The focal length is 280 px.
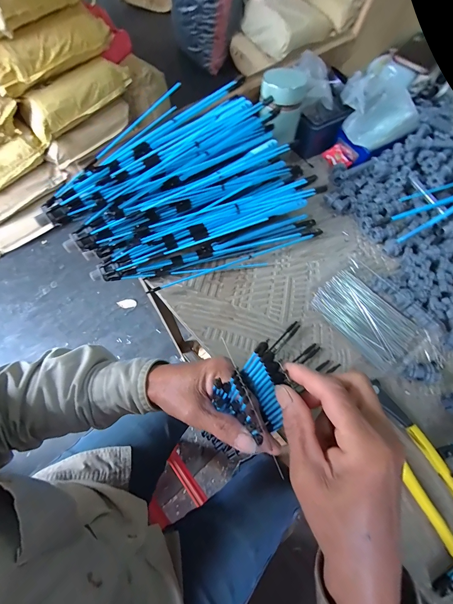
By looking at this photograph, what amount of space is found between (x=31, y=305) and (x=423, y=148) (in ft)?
4.445

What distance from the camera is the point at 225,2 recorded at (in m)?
1.518

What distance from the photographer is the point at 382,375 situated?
13.20 inches

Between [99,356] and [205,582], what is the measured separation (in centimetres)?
35.2

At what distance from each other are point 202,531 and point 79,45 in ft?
4.622

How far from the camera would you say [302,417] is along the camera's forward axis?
0.190m

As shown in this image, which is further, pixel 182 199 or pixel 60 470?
pixel 60 470

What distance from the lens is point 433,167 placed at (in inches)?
16.99

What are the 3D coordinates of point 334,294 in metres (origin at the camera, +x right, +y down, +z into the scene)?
(0.146, -0.010, 0.381)

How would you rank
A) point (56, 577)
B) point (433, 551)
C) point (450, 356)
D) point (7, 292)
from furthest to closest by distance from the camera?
point (7, 292), point (450, 356), point (433, 551), point (56, 577)

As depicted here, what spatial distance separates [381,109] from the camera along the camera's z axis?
1.366 feet

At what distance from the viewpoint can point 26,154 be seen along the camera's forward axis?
3.473 ft

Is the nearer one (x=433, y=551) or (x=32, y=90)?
(x=433, y=551)

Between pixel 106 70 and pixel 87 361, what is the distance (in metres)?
1.248

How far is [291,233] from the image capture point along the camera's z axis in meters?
0.415

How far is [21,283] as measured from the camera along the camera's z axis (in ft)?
3.973

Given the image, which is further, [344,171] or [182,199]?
[344,171]

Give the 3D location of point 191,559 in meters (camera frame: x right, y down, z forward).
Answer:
(-0.050, 0.369, 0.405)

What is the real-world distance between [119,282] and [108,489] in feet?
3.004

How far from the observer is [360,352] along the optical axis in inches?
13.78

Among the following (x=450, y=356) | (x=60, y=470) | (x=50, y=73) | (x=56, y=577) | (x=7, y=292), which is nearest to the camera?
(x=56, y=577)

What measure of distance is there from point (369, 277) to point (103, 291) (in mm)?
1070

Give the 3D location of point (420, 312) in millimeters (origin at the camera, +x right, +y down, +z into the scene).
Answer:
(242, 13, 351)
